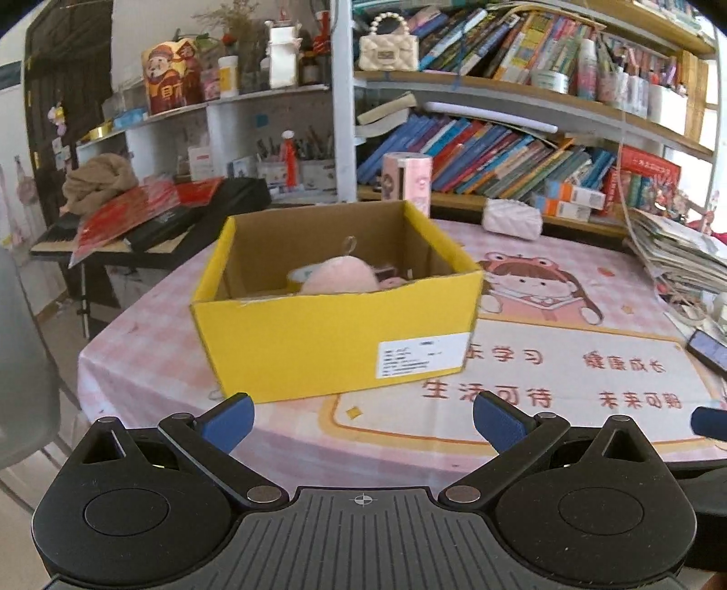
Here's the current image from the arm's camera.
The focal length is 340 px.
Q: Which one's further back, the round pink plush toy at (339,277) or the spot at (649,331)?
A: the spot at (649,331)
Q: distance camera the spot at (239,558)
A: 4.2 centimetres
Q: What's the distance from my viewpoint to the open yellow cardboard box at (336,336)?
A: 27.6 centimetres
